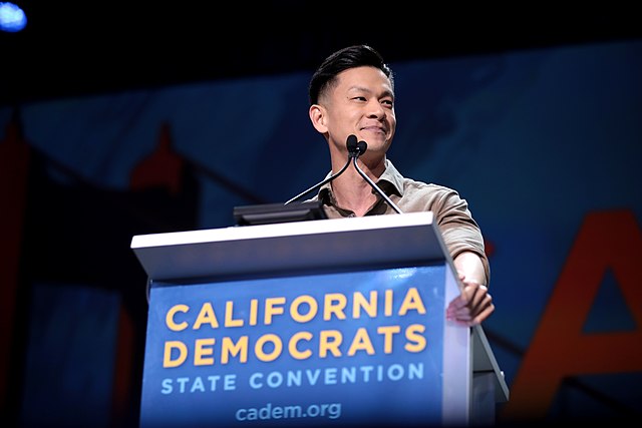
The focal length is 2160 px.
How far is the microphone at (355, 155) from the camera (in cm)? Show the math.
Opposite edges: (354, 135), (395, 212)
Actual size across the view: about 18.4 cm
Size in the image = sqrt((395 - 354)^2 + (212 - 135)^2) = 87 px
Distance = focal length * actual size / size in the image = 2160 * 18.4 / 87 = 456.8 cm
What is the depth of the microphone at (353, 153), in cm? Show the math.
Opposite edges: (353, 134), (286, 205)
Actual size across the view: about 20.4 cm
Size in the image = sqrt((353 - 286)^2 + (205 - 134)^2) = 98 px
Distance = focal length * actual size / size in the image = 2160 * 20.4 / 98 = 449.6 cm
